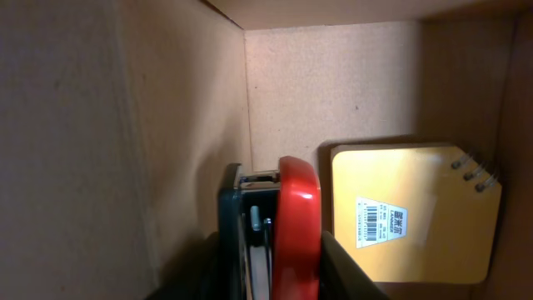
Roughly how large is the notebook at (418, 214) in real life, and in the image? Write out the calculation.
True size ≈ 8.0 cm
Opposite edges: (334, 214), (496, 214)
Size in the image = 496 - 334 = 162 px
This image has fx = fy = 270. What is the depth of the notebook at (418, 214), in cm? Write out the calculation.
Distance = focal length · true size / size in the image = 270 · 8.0 / 162 = 13.3 cm
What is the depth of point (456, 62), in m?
0.13
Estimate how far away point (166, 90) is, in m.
0.07
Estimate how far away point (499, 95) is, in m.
0.13
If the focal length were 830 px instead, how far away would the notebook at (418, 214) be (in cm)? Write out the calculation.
Distance = focal length · true size / size in the image = 830 · 8.0 / 162 = 41.0 cm
